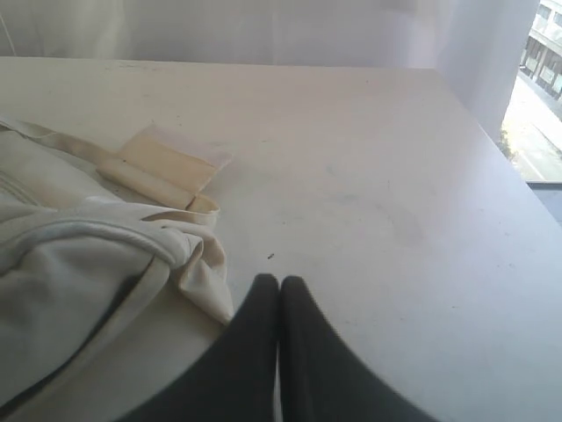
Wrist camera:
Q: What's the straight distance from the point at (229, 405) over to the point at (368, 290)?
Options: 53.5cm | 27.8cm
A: 27.8cm
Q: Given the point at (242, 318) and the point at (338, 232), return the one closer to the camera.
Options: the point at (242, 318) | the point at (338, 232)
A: the point at (242, 318)
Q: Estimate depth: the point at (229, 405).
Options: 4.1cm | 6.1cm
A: 6.1cm
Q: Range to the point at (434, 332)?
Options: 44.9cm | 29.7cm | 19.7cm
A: 29.7cm
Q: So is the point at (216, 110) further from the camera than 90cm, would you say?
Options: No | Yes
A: No
